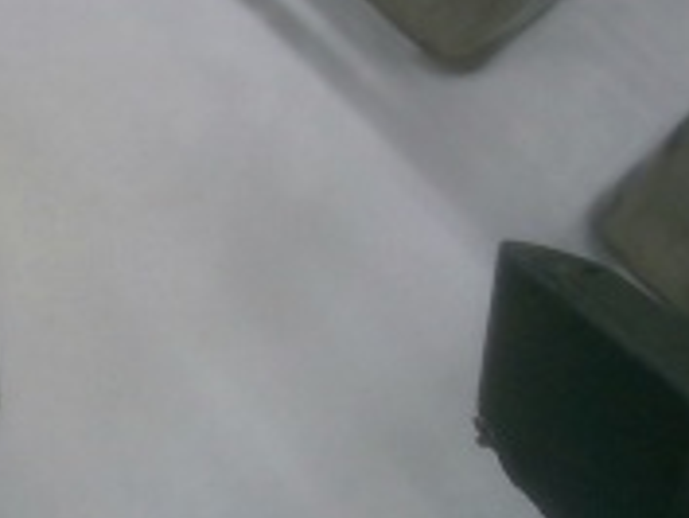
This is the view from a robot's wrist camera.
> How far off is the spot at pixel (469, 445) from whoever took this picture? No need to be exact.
I'd estimate 0.20m.
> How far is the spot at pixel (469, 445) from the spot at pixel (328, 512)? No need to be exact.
Close to 0.04m.
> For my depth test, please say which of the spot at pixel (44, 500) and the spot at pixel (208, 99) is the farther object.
It's the spot at pixel (208, 99).
